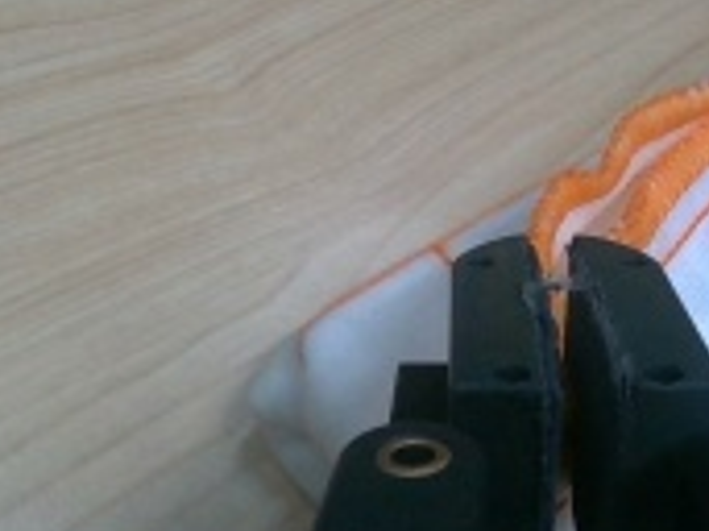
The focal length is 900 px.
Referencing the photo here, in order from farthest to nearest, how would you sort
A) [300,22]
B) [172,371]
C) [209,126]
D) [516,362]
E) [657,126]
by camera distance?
1. [300,22]
2. [209,126]
3. [172,371]
4. [657,126]
5. [516,362]

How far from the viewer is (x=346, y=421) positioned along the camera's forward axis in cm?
13.1

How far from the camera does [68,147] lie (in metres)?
0.198

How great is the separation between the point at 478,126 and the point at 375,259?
0.049 meters

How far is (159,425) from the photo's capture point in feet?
0.538

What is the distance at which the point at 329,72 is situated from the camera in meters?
0.222

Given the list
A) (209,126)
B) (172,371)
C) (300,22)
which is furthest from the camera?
(300,22)

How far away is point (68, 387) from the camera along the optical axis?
6.55 inches

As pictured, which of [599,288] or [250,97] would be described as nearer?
[599,288]

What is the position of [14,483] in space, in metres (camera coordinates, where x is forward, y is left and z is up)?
(0.155, 0.055, -0.036)

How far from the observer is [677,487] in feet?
0.244

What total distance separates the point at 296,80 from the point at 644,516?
0.162 metres

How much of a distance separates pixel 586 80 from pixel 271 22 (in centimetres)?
8.2

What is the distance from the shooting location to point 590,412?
0.285ft

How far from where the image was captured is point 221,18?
0.227 m

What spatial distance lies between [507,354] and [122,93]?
149 mm

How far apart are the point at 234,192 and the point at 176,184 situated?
0.012 meters

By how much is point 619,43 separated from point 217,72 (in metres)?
0.110

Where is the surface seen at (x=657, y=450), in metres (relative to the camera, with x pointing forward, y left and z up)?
(0.074, -0.026, -0.016)

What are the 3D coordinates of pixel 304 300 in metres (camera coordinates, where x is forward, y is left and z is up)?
(0.182, 0.009, -0.007)

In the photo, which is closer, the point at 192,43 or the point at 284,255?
the point at 284,255

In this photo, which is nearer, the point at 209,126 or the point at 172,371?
the point at 172,371

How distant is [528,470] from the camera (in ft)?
0.257
